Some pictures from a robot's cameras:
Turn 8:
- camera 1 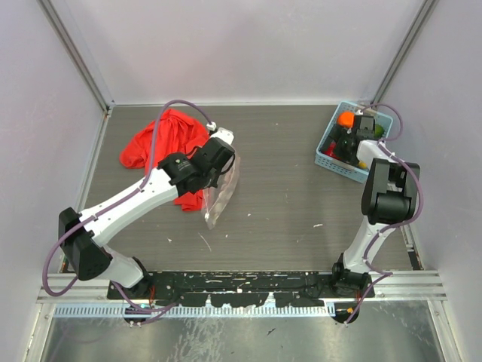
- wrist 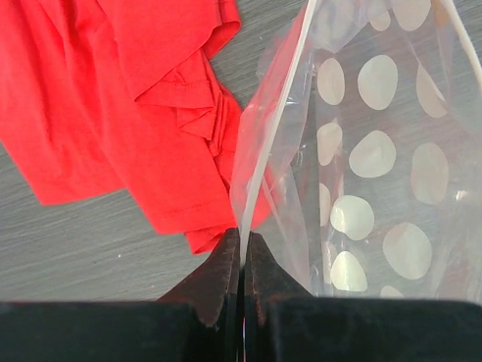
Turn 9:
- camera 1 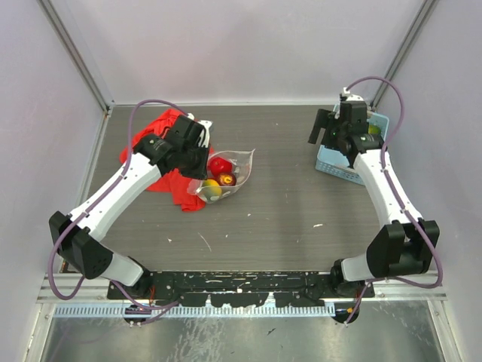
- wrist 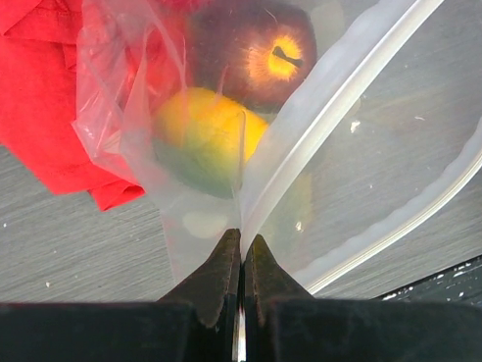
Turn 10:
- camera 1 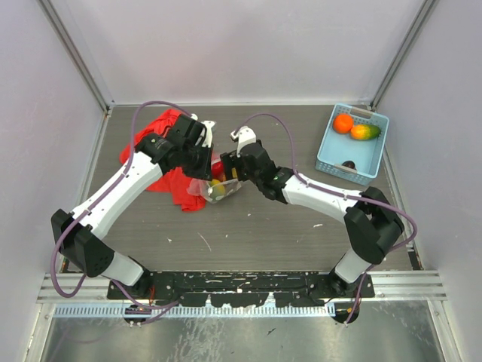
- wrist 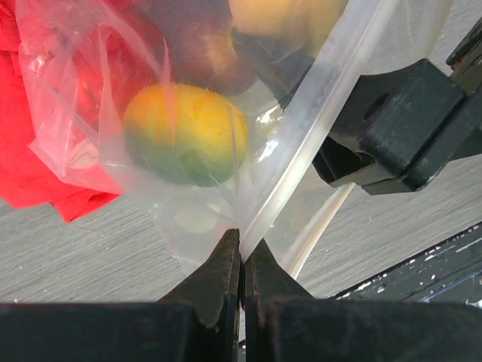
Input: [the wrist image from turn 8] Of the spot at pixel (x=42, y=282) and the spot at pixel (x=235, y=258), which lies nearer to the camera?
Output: spot at pixel (x=235, y=258)
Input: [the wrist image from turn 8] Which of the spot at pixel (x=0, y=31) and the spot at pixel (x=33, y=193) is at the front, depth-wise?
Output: spot at pixel (x=0, y=31)
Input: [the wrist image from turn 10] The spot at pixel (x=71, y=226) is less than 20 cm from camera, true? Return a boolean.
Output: False
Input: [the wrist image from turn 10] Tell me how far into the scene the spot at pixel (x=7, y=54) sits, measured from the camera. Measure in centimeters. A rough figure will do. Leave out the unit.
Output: 26
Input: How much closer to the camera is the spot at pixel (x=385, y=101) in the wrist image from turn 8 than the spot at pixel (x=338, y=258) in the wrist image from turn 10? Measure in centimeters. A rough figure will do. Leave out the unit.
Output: 9
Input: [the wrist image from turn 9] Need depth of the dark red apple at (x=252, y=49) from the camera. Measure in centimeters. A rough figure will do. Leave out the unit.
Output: 28
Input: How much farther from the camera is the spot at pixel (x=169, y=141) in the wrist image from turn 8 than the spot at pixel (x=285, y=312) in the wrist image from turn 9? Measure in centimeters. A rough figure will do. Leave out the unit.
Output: 30
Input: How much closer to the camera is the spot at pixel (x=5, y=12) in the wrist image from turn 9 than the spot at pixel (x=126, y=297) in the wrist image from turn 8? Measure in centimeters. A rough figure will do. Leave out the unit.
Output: 14
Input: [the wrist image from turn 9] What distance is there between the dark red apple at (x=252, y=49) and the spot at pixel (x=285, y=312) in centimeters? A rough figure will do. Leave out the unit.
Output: 27
